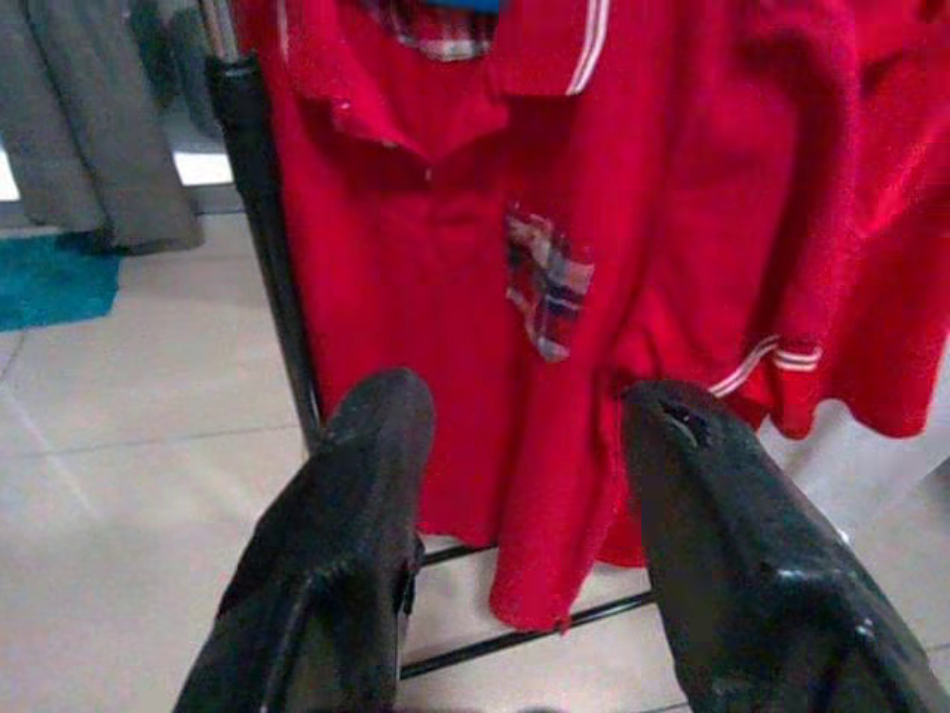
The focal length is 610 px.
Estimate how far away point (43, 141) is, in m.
1.01
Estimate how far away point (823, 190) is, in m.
0.26
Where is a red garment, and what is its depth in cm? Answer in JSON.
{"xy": [601, 204], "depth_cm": 30.2}
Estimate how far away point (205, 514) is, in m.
0.87
